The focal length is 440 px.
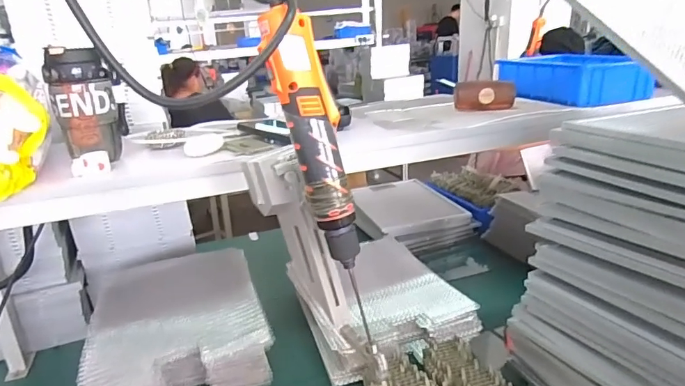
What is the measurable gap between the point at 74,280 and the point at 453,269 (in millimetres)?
998

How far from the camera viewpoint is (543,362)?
737 millimetres

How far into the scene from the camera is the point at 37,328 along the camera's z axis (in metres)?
0.88

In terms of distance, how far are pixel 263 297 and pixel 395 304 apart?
0.968 ft

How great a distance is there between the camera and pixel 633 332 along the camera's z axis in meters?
0.59

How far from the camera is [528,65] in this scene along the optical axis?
2.886ft

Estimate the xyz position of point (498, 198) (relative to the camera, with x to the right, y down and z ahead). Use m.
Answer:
(0.417, 0.013, 1.227)

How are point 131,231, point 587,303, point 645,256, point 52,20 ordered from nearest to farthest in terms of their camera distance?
1. point 645,256
2. point 587,303
3. point 52,20
4. point 131,231

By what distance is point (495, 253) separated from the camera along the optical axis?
4.386 feet

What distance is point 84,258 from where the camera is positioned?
0.96 metres

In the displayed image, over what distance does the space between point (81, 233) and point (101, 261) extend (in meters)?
0.08

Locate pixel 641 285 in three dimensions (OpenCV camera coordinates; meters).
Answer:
(0.366, 0.113, 0.574)

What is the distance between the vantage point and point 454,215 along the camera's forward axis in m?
1.30

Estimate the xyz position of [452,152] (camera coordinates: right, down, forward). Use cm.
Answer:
(19.6, -7.4, 81.0)

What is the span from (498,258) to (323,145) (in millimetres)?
1114

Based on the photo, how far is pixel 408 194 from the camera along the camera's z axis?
1.43 m

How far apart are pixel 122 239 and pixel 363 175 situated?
6.801 feet

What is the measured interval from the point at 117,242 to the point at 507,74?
925 millimetres

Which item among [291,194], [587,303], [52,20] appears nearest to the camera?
[291,194]

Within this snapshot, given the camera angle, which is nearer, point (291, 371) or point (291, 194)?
point (291, 194)

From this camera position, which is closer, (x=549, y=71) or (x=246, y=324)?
(x=246, y=324)

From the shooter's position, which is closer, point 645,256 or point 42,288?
point 645,256

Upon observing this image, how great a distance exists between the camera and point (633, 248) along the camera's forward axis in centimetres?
57.2
